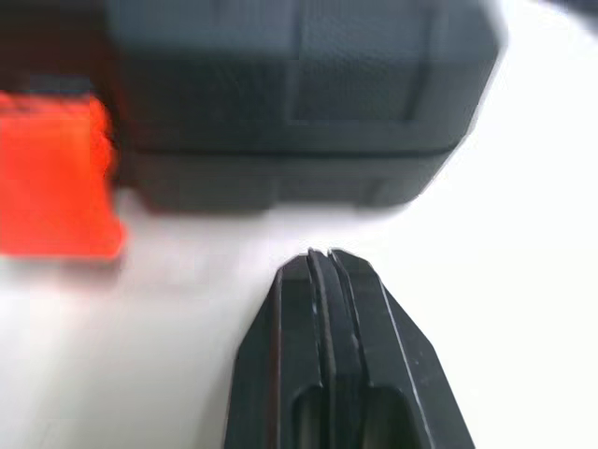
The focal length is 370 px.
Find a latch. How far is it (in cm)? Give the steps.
Location: (56, 177)
Edges: (63, 97), (63, 258)
Apparent size = 258 − 97 = 161 px
Real size ≈ 3.1 cm
Distance from the camera = focal length × real size ÷ apparent size = 370 × 3.1 ÷ 161 = 7.1 cm
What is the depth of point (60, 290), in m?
0.09
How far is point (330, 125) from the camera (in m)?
0.08
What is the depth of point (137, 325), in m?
0.09
